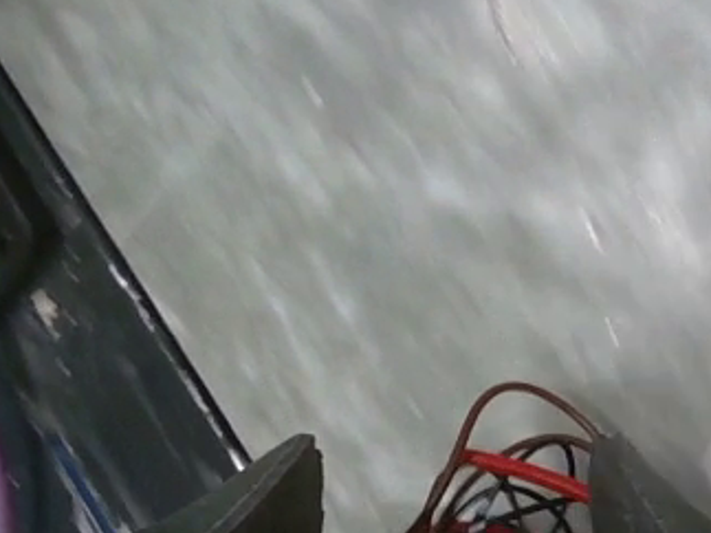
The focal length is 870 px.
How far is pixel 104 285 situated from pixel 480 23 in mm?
138

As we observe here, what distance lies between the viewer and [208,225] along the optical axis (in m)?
0.237

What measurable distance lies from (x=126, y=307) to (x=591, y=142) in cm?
14.7

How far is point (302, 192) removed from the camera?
0.218 metres

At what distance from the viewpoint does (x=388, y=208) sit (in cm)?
20.3

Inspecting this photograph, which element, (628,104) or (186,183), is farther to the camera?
(186,183)

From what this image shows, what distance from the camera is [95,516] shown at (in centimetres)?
27.3

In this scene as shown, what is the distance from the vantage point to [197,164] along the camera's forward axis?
23.8 cm

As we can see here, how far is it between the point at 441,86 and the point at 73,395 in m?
0.155

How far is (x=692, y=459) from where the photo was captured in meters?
0.164

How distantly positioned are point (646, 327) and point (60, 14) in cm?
18.8

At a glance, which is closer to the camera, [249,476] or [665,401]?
[249,476]

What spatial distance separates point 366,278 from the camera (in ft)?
0.684

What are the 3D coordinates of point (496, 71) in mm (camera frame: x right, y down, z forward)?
(30, -41, 183)

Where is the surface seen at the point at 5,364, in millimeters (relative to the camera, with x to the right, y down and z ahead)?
(-110, 32, 291)

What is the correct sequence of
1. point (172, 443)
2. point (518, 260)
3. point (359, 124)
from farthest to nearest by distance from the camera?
point (172, 443) → point (359, 124) → point (518, 260)

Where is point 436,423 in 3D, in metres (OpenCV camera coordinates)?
(0.019, 0.037, 0.200)

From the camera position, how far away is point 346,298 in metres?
0.213

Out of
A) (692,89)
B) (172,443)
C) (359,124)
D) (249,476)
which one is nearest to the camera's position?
(249,476)

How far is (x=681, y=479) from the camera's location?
16.6cm

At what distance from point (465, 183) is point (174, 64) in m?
0.092

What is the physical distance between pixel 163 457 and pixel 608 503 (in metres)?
0.166

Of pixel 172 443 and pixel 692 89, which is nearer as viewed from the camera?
pixel 692 89
